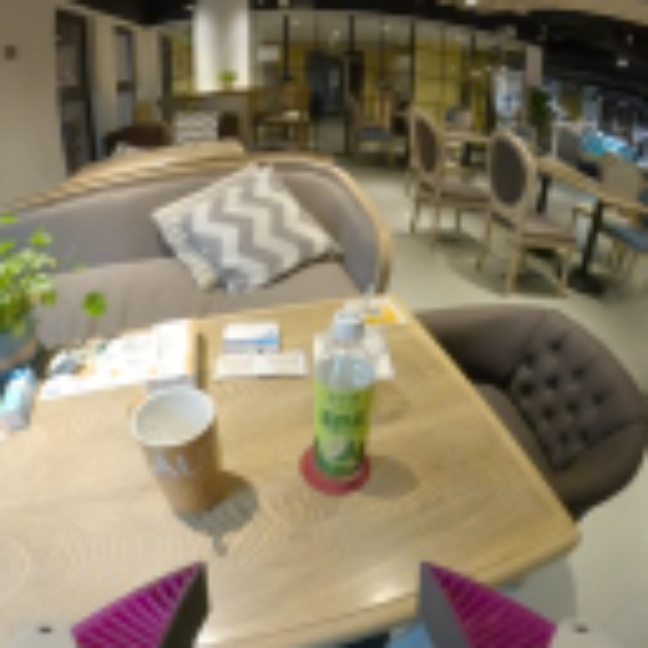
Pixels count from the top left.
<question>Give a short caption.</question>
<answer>A café table with drinks, seen from a gripper</answer>
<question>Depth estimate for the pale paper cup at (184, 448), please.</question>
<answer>approximately 15.8 in</answer>
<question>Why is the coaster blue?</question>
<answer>The coaster is actually red.</answer>
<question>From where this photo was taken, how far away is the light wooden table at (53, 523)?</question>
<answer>approximately 17.0 in</answer>
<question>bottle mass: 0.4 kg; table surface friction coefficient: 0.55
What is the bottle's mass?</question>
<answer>0.4 kg</answer>
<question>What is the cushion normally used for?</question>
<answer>Comfort or support when sitting</answer>
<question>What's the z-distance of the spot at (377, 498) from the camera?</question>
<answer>approximately 19.5 in</answer>
